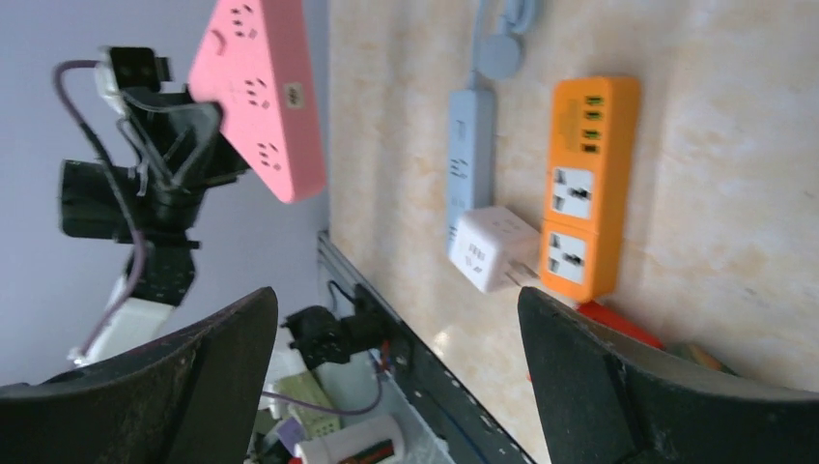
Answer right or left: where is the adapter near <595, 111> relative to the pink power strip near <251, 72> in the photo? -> right
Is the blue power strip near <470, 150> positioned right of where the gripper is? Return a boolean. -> true
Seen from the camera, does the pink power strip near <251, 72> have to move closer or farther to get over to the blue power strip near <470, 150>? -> farther
